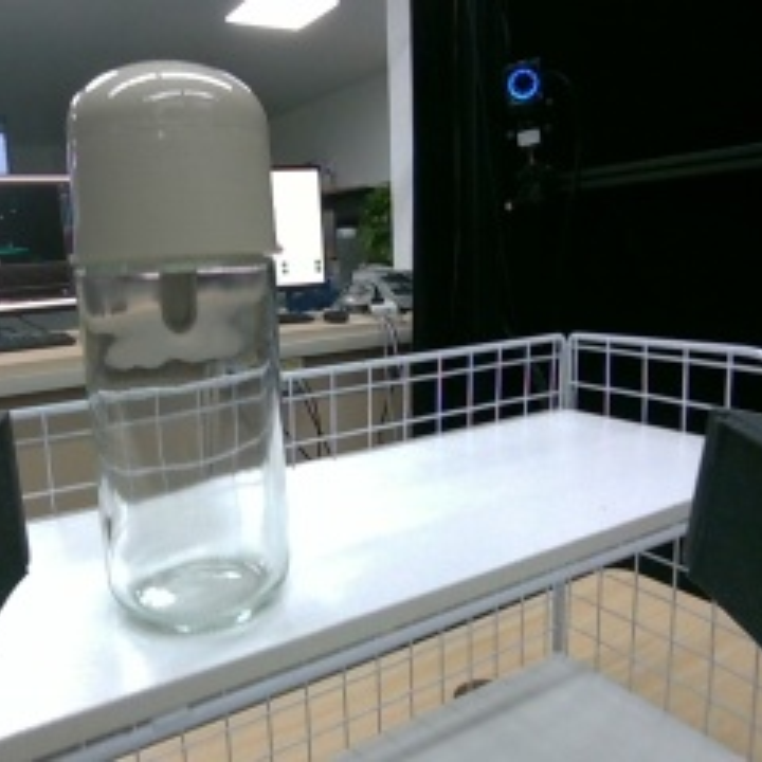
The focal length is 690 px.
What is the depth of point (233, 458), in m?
0.200
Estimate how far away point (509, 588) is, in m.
0.246
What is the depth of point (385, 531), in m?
0.278
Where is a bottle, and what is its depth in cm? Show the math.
Location: (182, 395)
Edges: (164, 60), (198, 631)
Apparent size = sqrt((198 - 164)^2 + (631 - 60)^2) = 572 px
Real size ≈ 16.3 cm
Depth = focal length * real size / apparent size = 690 * 16.3 / 572 = 19.7 cm
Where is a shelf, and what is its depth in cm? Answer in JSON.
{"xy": [468, 503], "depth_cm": 30.6}
